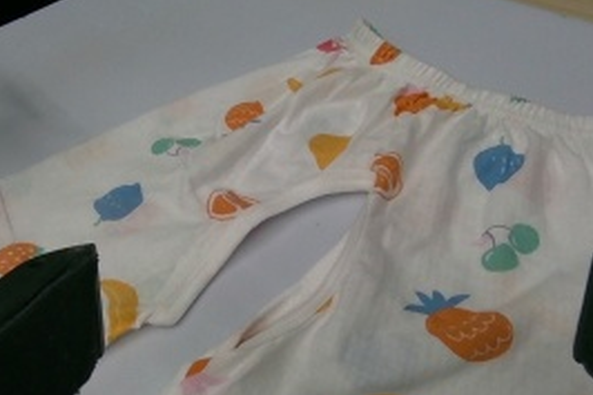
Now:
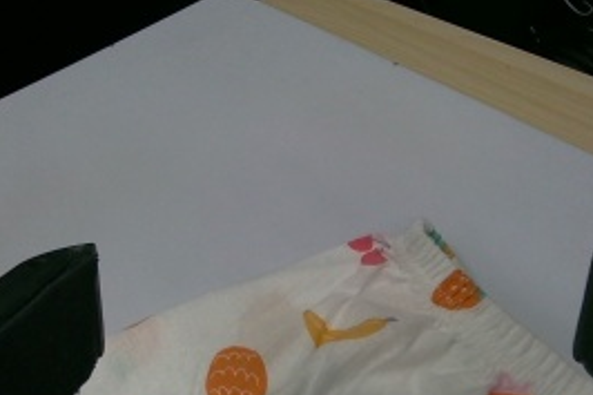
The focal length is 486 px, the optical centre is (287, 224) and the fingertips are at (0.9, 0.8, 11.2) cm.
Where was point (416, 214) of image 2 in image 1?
[358, 16]
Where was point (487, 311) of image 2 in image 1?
[403, 59]
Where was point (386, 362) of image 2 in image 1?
[340, 92]
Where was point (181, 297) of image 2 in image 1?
[204, 87]
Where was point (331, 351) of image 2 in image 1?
[304, 91]
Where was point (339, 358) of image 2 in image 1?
[310, 93]
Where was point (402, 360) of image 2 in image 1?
[350, 90]
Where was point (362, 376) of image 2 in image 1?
[325, 102]
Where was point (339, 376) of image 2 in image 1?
[310, 100]
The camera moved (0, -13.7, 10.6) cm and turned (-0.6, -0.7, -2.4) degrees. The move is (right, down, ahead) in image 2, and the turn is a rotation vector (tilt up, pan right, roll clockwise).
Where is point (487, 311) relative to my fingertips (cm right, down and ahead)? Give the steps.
Same point in image 1: (403, 59)
Lens distortion: small
Without the rotation = (403, 59) rotated by (0.6, 0.7, 2.4) degrees = (417, 58)
Parallax in y = 58 - 311 = -253 px
Pixels from centre = 58 - 224 = -166 px
Depth = (focal length * move down - pixels from centre * move ahead) / parallax = (486 * (-13.7) - (-166) * 10.6) / (-253) = (-6658.2 - (-1759.6)) / (-253) = -4898.6 / (-253) = 19.4 cm
Right of the camera = (x - centre x) * depth / focal length = (487 - 287) * 19.4 / 486 = 8.0 cm
Down from the camera = (y - centre y) * depth / focal length = (311 - 224) * 19.4 / 486 = 3.5 cm
From the fingertips = (right, down, depth) - fingertips = (8.0, 3.5, 19.4) - (0.9, 0.8, 11.2) = (7.1, 2.7, 8.2) cm
Between the fingers? no
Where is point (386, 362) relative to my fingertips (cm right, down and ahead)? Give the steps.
Same point in image 1: (340, 92)
Lens distortion: small
Without the rotation = (340, 92) rotated by (0.6, 0.7, 2.4) degrees = (352, 89)
Parallax in y = 89 - 362 = -273 px
Pixels from centre = 89 - 224 = -135 px
Depth = (focal length * move down - pixels from centre * move ahead) / parallax = (486 * (-13.7) - (-135) * 10.6) / (-273) = (-6658.2 - (-1431)) / (-273) = -5227.2 / (-273) = 19.1 cm
Right of the camera = (x - centre x) * depth / focal length = (386 - 287) * 19.1 / 486 = 3.9 cm
Down from the camera = (y - centre y) * depth / focal length = (362 - 224) * 19.1 / 486 = 5.4 cm
From the fingertips = (right, down, depth) - fingertips = (3.9, 5.4, 19.1) - (0.9, 0.8, 11.2) = (3.0, 4.6, 7.9) cm
Between the fingers? no
